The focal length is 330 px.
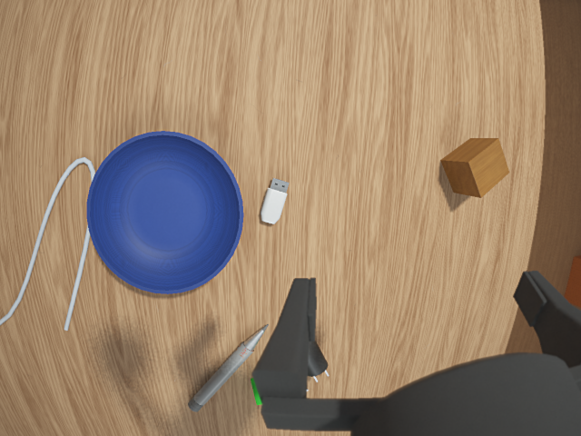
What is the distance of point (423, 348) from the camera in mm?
352

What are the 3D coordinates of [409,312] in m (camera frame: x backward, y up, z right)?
(-0.335, -0.106, 0.130)

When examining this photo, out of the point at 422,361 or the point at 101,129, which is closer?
the point at 101,129

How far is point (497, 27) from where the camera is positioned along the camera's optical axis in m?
0.296

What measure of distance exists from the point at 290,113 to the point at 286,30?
0.075m

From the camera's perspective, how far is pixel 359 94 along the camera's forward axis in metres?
0.275

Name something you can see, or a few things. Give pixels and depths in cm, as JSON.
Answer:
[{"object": "block", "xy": [476, 166], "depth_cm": 26.9}, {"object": "plug", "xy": [274, 201], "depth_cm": 26.7}, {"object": "marker", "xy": [225, 371], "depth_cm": 28.2}, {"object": "bowl", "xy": [164, 212], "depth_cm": 25.3}]

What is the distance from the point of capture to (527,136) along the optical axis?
335 millimetres

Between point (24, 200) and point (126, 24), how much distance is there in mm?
171

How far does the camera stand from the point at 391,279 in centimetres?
32.0

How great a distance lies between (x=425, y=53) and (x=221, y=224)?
256mm

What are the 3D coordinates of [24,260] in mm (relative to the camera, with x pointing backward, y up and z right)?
(-230, -38, -245)

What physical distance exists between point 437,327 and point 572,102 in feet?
7.236

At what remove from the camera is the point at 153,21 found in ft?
0.731

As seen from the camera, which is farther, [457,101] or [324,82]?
[457,101]

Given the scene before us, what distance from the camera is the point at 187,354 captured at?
0.283m

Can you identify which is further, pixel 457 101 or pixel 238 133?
pixel 457 101

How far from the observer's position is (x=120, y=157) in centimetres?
22.0
